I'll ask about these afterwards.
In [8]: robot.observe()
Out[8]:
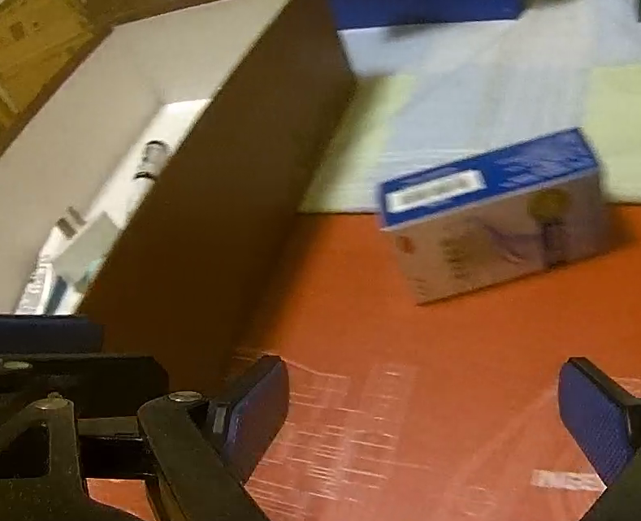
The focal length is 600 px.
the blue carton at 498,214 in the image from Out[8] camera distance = 30 centimeters
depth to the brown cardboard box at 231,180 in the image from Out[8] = 37 centimeters
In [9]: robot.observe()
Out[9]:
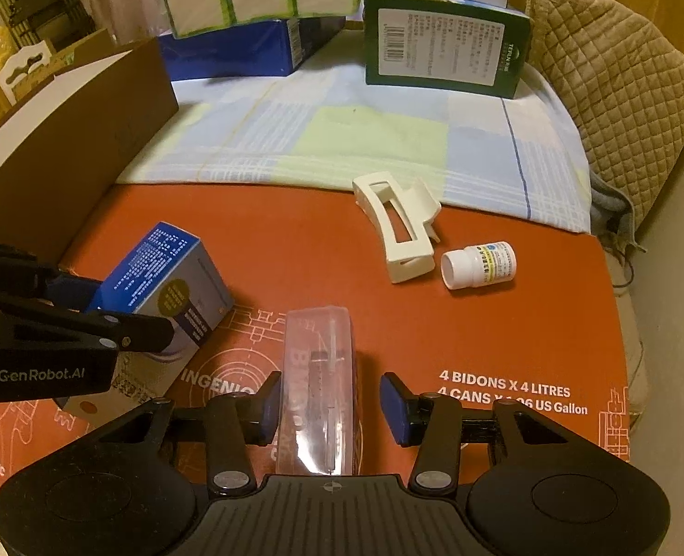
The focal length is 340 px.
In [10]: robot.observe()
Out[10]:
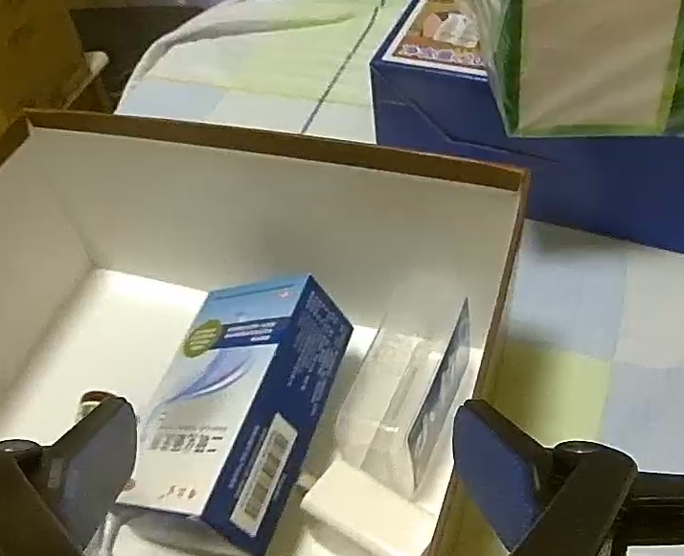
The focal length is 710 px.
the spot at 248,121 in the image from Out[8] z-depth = 38 centimeters
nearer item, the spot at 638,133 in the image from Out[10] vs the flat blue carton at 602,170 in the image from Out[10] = the spot at 638,133 in the image from Out[10]
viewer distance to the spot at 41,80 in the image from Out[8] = 131 centimeters
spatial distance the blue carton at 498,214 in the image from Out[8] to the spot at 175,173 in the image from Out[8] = 18 centimeters
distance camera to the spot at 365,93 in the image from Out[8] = 51 centimeters
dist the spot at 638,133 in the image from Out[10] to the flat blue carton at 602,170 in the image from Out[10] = 5 centimeters
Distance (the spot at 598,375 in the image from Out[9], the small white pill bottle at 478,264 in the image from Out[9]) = 12 centimeters
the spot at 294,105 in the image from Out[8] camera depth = 43 centimeters
